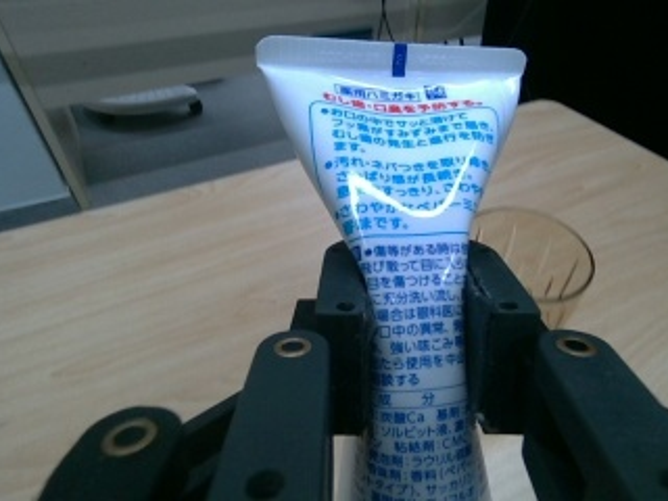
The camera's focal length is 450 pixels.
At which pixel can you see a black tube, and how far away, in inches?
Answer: black tube not found
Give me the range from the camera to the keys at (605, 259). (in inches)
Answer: not visible
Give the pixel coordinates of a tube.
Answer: (408, 197)
